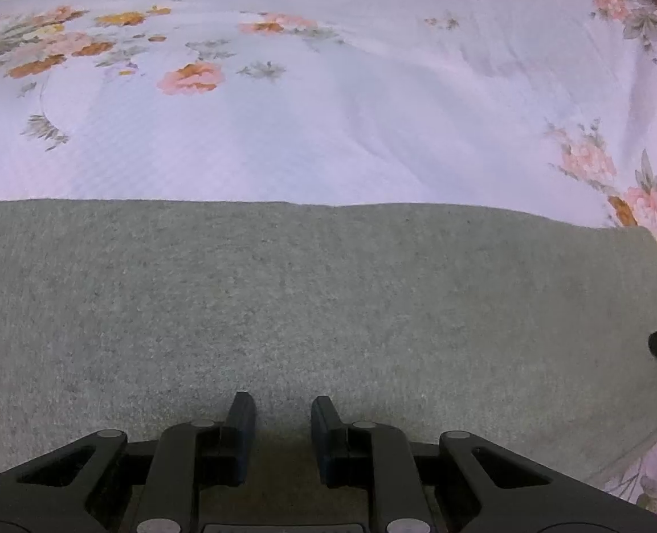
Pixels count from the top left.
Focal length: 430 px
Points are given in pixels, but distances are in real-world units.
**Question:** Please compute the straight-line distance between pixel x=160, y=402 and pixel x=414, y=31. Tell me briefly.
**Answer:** About 58.8cm apart.

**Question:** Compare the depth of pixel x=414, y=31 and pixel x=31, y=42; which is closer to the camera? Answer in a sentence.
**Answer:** I'd say pixel x=31, y=42.

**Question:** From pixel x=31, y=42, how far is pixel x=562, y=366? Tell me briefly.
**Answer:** Estimated: 61.4cm.

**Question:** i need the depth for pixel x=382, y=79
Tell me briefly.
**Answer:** About 39.5cm.

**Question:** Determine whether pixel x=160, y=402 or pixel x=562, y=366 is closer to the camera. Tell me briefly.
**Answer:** Going with pixel x=160, y=402.

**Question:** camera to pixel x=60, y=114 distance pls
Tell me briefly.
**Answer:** Roughly 26.4cm.

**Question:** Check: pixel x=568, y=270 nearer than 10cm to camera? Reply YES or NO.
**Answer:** NO.

